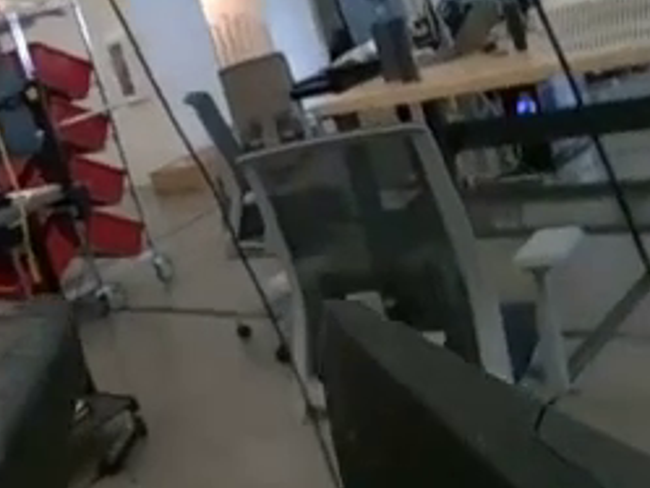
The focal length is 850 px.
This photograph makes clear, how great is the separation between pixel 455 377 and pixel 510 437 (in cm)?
1.2

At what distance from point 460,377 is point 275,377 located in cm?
329.9

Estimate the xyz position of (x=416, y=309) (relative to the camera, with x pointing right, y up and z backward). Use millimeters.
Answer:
(187, -141, -1959)

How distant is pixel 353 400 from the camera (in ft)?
0.321

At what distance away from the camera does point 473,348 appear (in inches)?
75.39

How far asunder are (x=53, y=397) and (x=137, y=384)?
362.2 cm

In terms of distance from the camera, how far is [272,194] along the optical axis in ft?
6.585

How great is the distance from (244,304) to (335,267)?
2.072 meters

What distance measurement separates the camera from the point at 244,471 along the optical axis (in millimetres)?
2742

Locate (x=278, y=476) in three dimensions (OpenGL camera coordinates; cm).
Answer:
(-15.6, -71.2, -267.2)

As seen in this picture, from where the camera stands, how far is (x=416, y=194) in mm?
1874

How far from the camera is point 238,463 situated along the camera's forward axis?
9.197ft

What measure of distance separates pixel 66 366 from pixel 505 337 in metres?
2.027

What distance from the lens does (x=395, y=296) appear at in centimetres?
197.0

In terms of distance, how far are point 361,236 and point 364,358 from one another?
1.870m

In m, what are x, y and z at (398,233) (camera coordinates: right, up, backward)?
(0.148, 0.025, -1.926)

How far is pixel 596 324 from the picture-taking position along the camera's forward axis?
304.8 centimetres

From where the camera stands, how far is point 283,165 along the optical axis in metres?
1.973
